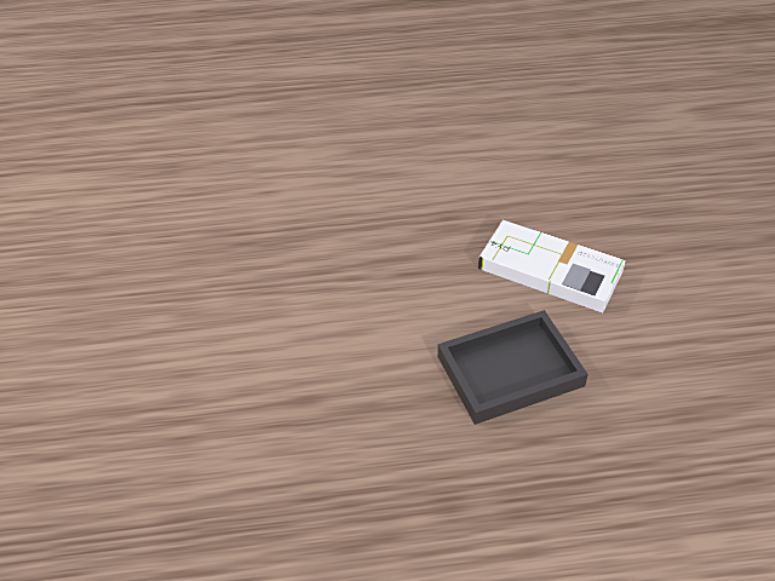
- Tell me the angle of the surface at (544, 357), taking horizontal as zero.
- 0 deg
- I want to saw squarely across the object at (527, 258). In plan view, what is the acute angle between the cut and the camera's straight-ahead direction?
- 28 deg
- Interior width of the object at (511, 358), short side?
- 5 centimeters
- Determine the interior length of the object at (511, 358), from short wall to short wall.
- 8 centimeters
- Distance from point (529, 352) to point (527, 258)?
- 9 centimeters
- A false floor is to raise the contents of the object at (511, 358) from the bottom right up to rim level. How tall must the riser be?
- 1 centimeter
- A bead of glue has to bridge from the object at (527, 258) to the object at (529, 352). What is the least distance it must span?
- 3 centimeters
